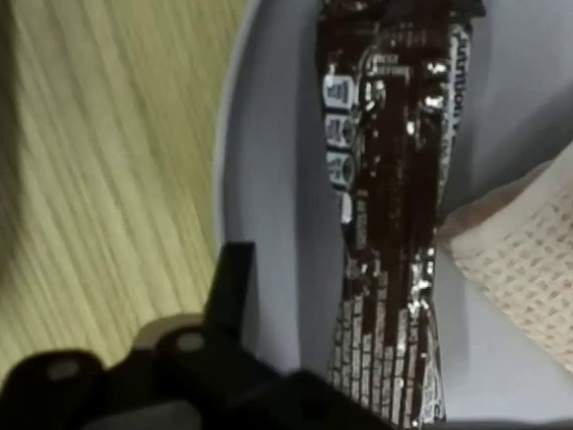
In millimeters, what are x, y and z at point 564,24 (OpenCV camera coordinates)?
(67, -46, 169)

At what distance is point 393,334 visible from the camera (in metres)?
0.17

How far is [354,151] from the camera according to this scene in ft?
0.52

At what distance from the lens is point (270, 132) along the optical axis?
169mm

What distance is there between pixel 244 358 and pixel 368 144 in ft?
0.21

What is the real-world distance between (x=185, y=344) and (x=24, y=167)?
8.9 centimetres

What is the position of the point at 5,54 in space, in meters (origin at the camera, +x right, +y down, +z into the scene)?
(-0.064, -0.037, 0.167)

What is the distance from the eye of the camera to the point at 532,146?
0.18 m

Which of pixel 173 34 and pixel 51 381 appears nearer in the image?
pixel 51 381

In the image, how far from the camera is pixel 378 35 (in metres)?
0.15

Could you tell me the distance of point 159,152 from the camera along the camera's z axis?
0.593 feet

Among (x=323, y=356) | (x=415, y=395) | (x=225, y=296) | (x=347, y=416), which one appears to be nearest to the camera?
(x=347, y=416)

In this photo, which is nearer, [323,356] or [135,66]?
[135,66]

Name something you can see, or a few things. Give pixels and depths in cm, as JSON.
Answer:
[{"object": "wrapped bar", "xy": [392, 184], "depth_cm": 15.8}]

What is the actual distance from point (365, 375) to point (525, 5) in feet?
0.32

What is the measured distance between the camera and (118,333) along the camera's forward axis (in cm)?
20.6

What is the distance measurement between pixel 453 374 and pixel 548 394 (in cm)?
3.3

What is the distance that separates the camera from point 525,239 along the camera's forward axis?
177 millimetres
